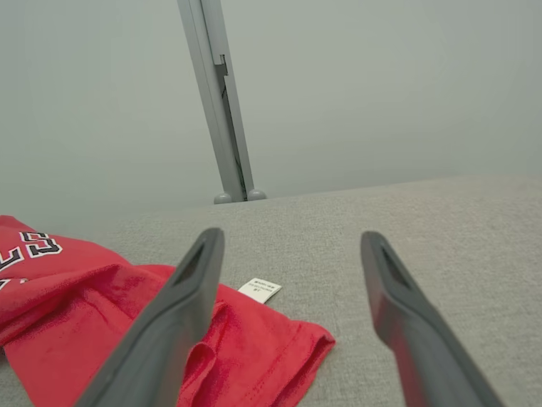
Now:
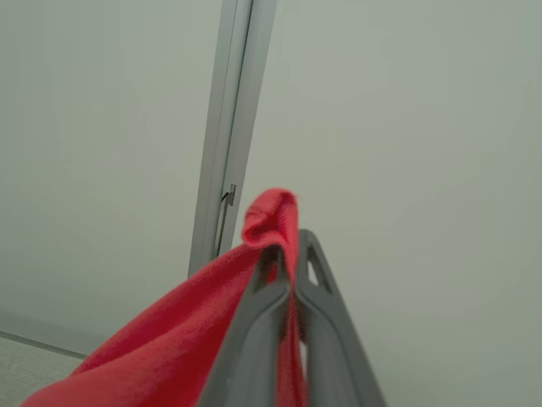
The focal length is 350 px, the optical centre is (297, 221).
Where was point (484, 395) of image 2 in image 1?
[516, 162]
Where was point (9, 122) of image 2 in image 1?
[36, 74]
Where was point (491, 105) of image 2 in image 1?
out of view
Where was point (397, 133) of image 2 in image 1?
out of view
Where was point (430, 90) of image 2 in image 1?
out of view
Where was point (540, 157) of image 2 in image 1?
out of view
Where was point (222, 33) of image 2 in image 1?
out of view
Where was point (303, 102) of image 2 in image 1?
out of view
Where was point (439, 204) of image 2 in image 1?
out of view
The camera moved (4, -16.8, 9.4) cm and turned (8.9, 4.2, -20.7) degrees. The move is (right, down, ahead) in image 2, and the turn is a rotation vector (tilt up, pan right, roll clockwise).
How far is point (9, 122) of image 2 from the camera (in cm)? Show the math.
In image 1: (36, 74)
Lens distortion: too large to triangulate
Depth ≈ 51.5 cm
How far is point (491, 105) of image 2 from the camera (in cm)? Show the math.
In image 1: out of view, so can't triangulate
Depth ≈ 44.9 cm
